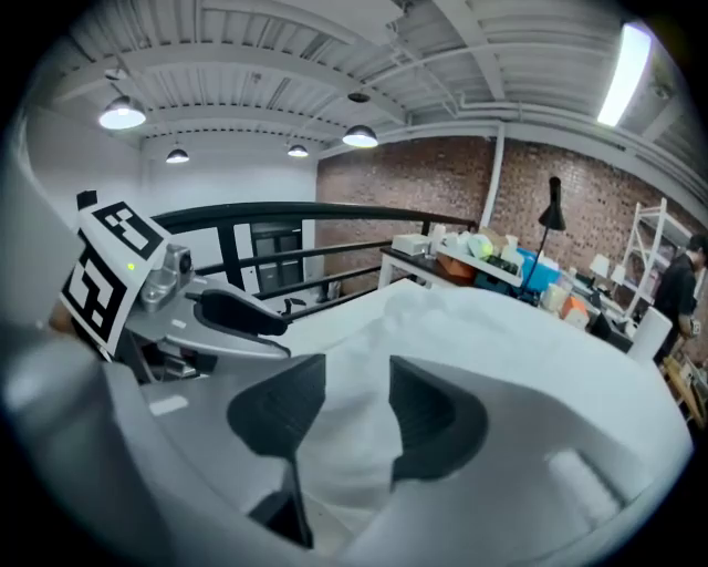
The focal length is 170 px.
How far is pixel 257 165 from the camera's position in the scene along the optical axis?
411.3 centimetres

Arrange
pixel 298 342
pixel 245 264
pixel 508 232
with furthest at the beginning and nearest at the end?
pixel 508 232 → pixel 245 264 → pixel 298 342

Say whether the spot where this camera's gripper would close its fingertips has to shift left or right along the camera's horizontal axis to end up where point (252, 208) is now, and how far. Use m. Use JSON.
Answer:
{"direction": "left", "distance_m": 0.367}

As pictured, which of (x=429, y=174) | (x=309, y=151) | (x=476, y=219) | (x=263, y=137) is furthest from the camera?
(x=309, y=151)

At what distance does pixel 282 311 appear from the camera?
453.9cm

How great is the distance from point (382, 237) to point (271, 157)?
14.278 ft

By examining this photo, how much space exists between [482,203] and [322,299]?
5269 mm

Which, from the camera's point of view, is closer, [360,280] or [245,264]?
[245,264]

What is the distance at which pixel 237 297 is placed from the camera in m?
0.149

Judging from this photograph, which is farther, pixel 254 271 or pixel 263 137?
pixel 254 271

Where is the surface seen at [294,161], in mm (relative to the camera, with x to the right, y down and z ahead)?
(-2074, -3877, 4783)

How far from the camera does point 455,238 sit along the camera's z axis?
2.135 ft

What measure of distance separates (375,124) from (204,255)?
5767mm

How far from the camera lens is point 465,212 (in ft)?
7.558

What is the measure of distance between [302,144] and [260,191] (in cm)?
209.7

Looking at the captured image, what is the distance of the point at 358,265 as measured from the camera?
15.228 ft

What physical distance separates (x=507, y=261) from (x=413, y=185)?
296.7cm

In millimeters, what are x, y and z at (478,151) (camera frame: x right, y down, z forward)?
(1881, -1925, 1855)

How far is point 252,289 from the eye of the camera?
5462 mm

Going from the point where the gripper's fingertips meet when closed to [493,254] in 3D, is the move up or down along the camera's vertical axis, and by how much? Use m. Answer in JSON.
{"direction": "up", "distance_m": 0.149}

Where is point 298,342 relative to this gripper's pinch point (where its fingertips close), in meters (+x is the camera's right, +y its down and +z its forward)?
(-0.105, 0.076, 0.193)

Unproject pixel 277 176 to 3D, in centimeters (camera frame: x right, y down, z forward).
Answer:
(-257.9, -323.9, 466.0)

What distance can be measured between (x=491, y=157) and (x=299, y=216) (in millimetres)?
2919

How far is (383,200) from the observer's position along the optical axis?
355.7cm

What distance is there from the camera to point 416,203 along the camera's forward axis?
2.958 metres

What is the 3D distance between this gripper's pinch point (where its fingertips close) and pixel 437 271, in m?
0.730

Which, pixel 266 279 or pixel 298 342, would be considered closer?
pixel 298 342
